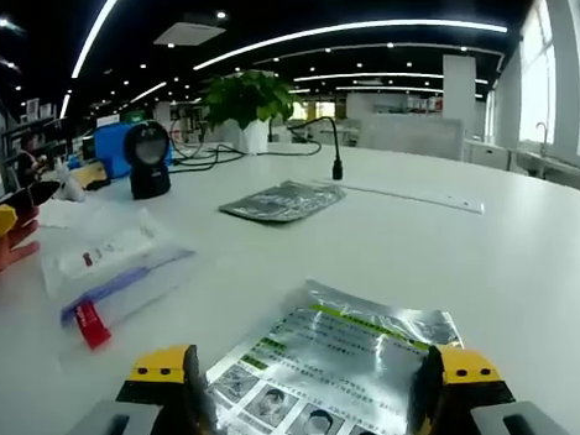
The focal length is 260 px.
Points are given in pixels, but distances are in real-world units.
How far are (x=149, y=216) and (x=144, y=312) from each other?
0.215 m

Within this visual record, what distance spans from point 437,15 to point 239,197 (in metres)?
4.080

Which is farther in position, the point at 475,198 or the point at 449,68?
the point at 449,68

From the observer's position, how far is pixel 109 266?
7.42 inches

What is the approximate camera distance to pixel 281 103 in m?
0.827

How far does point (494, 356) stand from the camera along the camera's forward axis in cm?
9.5

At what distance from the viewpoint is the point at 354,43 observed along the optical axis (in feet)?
13.920

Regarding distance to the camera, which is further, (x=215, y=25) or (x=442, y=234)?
(x=215, y=25)

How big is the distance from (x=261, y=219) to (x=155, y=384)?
0.235m

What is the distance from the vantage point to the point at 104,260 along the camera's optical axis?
19.9 cm

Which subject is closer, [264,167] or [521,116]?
[264,167]

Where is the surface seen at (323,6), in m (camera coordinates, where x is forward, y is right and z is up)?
(2.951, 0.371, 3.148)

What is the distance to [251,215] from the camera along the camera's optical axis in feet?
1.001

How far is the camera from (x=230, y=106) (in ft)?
2.682

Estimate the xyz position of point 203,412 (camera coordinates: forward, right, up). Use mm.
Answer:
(74, -35, -71)

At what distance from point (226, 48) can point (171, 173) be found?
503.5cm

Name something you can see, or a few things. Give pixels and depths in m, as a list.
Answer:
- silver printed packet [327, 396]: 0.082 m

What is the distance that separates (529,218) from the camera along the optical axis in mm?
272
